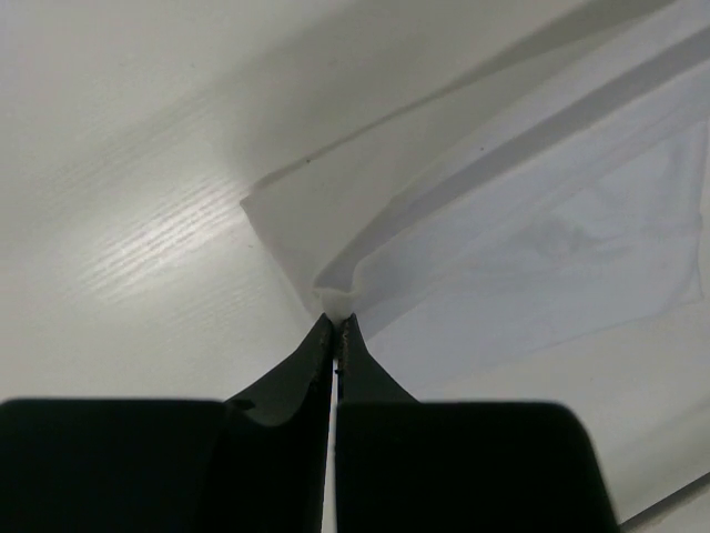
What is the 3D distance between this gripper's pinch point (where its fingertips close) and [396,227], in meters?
0.152

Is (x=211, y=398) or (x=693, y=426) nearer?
(x=211, y=398)

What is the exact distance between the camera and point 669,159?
30.9cm

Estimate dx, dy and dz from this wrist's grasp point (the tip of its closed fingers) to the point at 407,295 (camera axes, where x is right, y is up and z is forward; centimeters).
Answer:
(4.3, -0.1, 15.9)

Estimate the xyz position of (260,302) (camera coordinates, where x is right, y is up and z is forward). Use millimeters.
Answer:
(-63, -21, 292)

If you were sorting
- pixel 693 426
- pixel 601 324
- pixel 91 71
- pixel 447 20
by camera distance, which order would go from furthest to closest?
1. pixel 693 426
2. pixel 601 324
3. pixel 447 20
4. pixel 91 71

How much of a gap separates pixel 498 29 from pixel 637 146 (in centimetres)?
12.9

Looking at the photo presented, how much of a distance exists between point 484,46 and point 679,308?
26.6cm

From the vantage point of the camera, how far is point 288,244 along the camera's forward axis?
0.932 feet

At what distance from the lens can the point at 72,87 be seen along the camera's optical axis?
23.9 centimetres

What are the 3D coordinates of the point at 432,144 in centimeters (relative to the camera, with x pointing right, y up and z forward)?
(5.0, 8.1, 28.0)

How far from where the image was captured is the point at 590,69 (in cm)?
28.2

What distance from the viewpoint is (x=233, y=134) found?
0.260m

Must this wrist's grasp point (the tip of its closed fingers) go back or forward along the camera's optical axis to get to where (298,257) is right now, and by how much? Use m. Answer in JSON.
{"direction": "forward", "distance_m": 0.138}

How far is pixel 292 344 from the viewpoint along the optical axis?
0.999ft

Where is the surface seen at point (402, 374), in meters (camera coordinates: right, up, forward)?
(0.035, -0.078, 0.326)

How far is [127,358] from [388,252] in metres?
0.188

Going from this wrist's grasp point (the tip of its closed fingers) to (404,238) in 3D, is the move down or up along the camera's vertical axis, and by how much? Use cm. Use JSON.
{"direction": "up", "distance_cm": 3.8}

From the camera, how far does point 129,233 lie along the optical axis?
26.6 centimetres

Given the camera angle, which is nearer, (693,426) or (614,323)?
(614,323)

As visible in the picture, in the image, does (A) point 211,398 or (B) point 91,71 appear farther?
(A) point 211,398

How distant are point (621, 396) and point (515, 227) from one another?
0.193 meters

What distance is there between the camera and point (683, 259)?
34.1 cm

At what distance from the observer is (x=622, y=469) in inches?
15.60

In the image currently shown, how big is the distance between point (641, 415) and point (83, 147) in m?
0.474

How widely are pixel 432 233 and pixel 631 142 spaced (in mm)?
153

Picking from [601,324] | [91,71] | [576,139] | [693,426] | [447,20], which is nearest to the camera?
[91,71]
